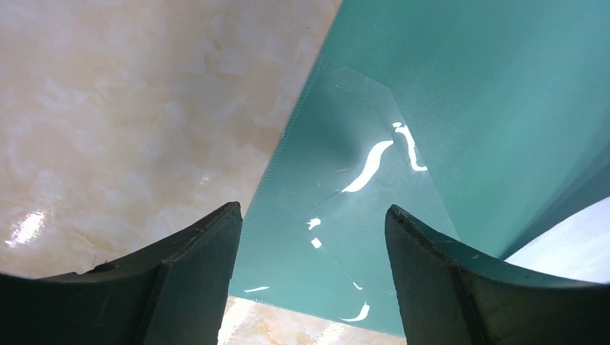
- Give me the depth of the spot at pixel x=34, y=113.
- Looks like 14.3cm.
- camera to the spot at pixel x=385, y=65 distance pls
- Its depth is about 15.6cm.
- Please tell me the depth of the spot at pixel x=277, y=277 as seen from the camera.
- Its depth is about 20.3cm.
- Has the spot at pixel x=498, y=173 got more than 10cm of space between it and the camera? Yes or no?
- yes
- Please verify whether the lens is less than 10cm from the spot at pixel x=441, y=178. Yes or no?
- no
